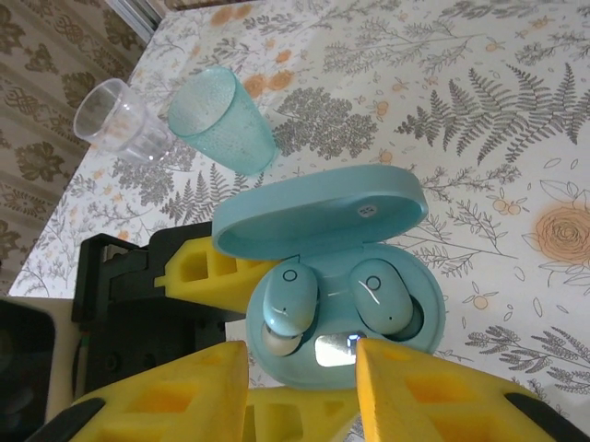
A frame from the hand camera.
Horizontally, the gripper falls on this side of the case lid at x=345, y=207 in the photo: left
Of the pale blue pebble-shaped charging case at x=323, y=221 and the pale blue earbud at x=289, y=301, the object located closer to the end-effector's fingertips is the pale blue earbud.
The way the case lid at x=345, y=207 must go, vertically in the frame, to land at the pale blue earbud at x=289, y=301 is down.
